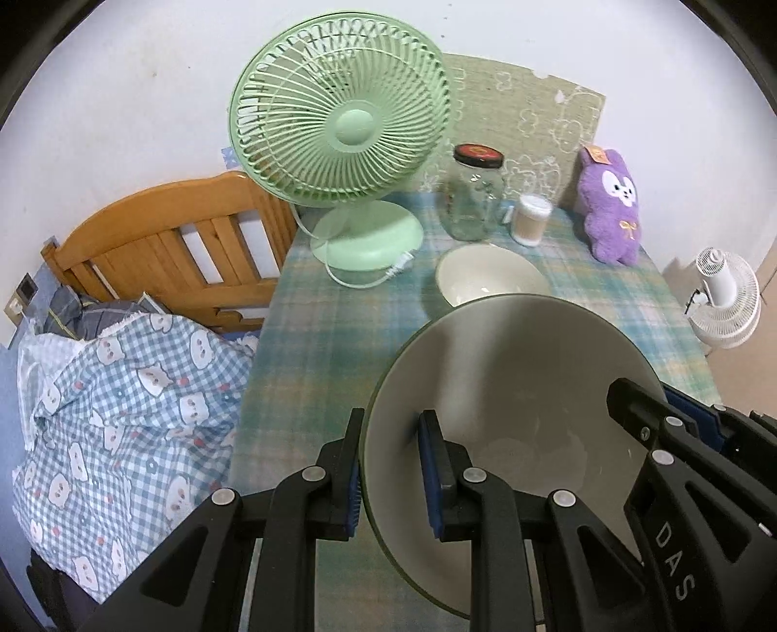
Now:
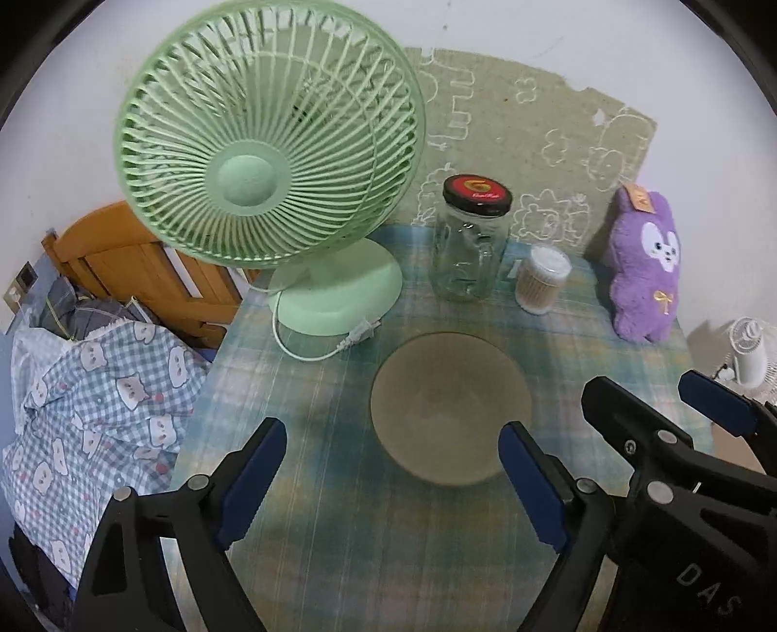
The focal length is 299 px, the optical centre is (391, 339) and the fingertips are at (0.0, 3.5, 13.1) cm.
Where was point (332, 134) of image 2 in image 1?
[408, 98]
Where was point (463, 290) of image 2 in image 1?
[474, 229]
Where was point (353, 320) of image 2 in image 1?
[393, 255]
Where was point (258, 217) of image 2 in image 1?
[359, 154]
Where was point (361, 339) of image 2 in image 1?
[404, 267]
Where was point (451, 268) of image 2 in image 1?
[463, 212]
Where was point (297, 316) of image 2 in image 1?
[344, 258]
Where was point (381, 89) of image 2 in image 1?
[430, 72]
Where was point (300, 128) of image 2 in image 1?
[387, 93]
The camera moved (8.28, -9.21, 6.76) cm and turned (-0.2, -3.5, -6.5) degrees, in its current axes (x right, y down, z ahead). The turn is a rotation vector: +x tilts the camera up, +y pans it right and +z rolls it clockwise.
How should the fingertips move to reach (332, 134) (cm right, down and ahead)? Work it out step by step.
Match in image 1: (408, 98)
Lens distortion: too large to triangulate
Depth: about 13.0 cm
Right of the camera: about -3.1 cm
Down from the camera: about -10.9 cm
Offset = (right, down, depth) - fingertips = (-3.1, -10.9, 13.0) - (0.0, 3.5, 13.1) = (-3.1, -14.4, -0.1) cm
Is that point where the fingertips would close? no
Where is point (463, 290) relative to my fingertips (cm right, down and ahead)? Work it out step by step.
Match in image 1: (474, 229)
Lens distortion: too large to triangulate
Depth: about 33.6 cm
Right of the camera = (x - centre x) * depth / focal length = (463 - 391) * 33.6 / 299 = 8.1 cm
Down from the camera = (y - centre y) * depth / focal length = (290 - 339) * 33.6 / 299 = -5.5 cm
Offset = (right, down, depth) - fingertips = (8.1, -5.5, 33.6) - (0.0, 3.5, 13.1) = (8.1, -9.0, 20.5) cm
Is that point where the fingertips would close? no
